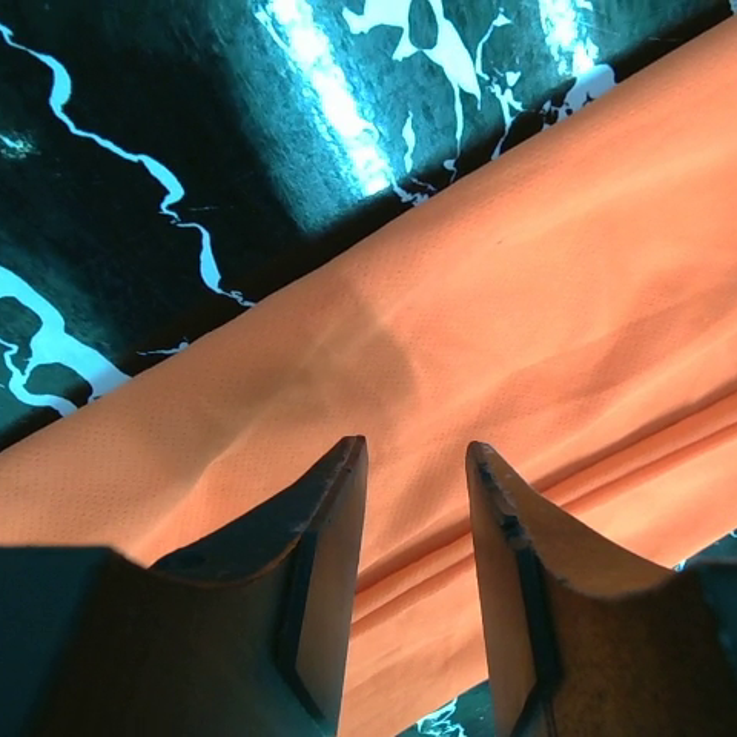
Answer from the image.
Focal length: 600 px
Q: Is the orange cloth near (657, 306) on the gripper's right or left side?
A: With the gripper as reference, the orange cloth near (657, 306) sits to the right.
Q: Estimate how much forward motion is left before the fingertips draw even with the orange cloth near (657, 306). Answer in cm.
A: The along-axis distance from the fingertips to the orange cloth near (657, 306) works out to 5.4 cm.
